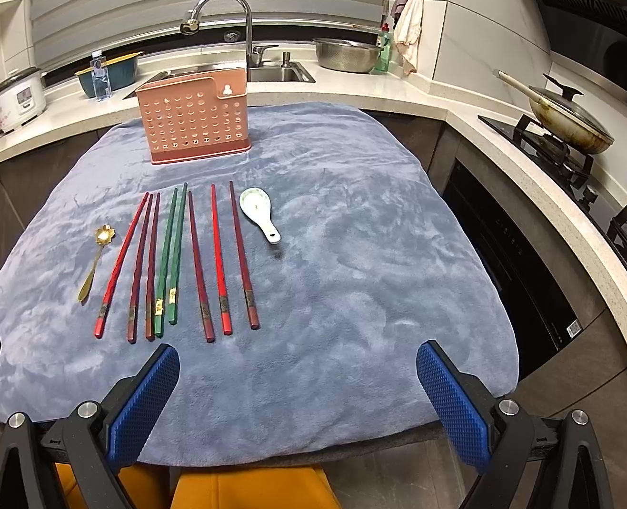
how much deeper in the frame is the point at <389, 178> than the point at <217, 449>
Use cm. Digits only. 25.6
The point at <442, 99> nearer to the lens than the point at <393, 243>? Return a boolean. False
I want to know how far the point at <155, 41> is from the camera. Use cm. Digits only. 91.2
The point at <374, 284> is how far from the camera in cm? Digits only. 30.0
